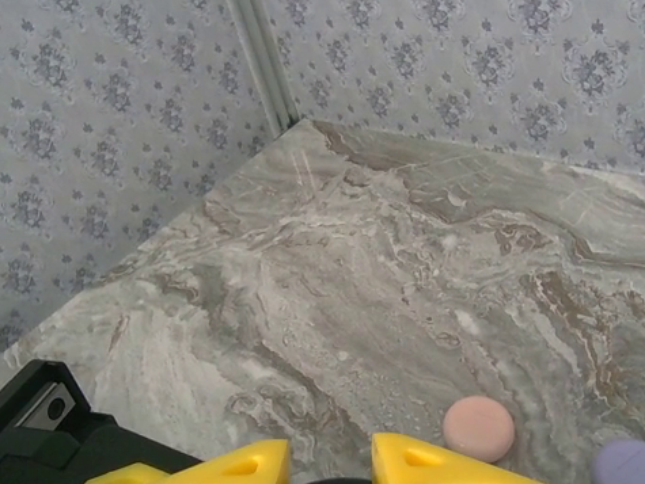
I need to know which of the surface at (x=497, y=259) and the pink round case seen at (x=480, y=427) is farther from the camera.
surface at (x=497, y=259)
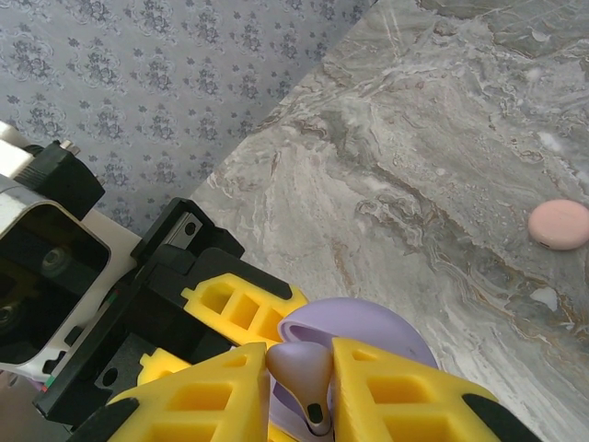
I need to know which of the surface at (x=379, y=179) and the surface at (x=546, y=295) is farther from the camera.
surface at (x=379, y=179)
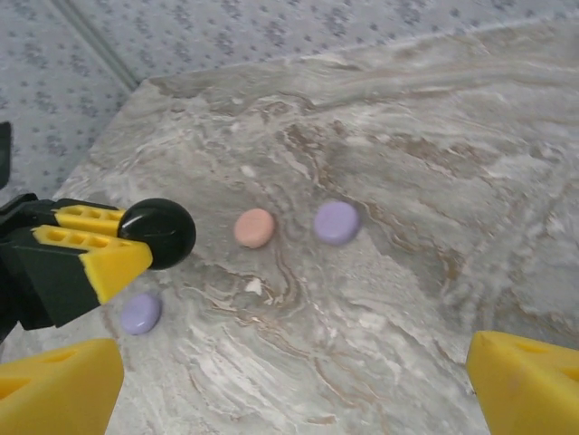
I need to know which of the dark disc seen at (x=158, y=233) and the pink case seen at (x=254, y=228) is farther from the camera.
pink case
